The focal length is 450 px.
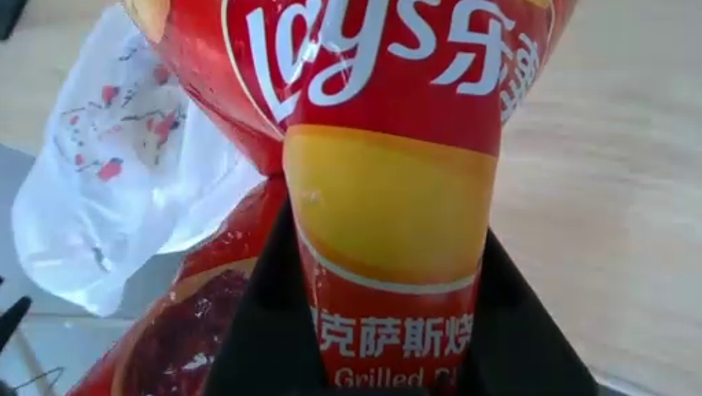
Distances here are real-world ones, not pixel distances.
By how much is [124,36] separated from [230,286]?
45.7cm

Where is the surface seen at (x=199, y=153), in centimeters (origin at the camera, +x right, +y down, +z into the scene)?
(-10.2, -3.0, 29.9)

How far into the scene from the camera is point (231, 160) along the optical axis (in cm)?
30.3

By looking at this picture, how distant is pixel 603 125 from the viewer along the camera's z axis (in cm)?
25.5

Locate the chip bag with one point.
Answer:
(383, 151)

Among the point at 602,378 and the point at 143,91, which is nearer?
the point at 602,378

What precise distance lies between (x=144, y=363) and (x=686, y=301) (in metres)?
0.236

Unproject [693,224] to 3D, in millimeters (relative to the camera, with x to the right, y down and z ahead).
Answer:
(168, 13, 222)

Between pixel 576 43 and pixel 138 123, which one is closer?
pixel 576 43

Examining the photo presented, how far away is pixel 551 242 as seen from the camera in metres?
0.252

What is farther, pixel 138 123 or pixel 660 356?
pixel 138 123

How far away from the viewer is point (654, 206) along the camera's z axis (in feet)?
0.762

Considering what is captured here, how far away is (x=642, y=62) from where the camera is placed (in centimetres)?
25.5

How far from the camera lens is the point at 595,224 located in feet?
0.799

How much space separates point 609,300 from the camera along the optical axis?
23.1 centimetres

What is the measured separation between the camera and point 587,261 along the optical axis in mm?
241

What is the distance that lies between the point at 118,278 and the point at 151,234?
3.4cm

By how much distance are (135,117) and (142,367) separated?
1.556ft
